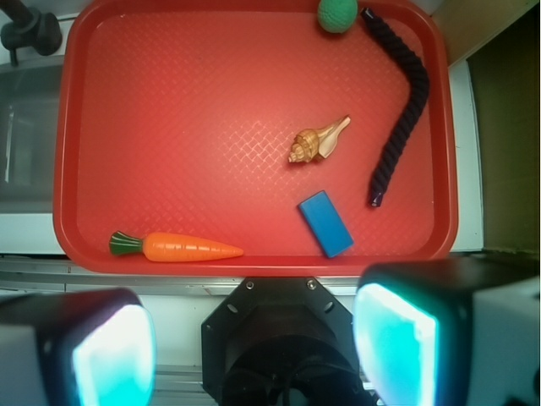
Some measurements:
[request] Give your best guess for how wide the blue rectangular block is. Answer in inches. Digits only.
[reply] 1.3
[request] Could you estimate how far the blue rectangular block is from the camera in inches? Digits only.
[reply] 11.0
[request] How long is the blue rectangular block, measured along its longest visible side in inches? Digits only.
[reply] 2.5
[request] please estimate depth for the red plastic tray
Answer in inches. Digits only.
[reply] 11.5
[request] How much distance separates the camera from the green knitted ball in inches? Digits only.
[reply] 10.6
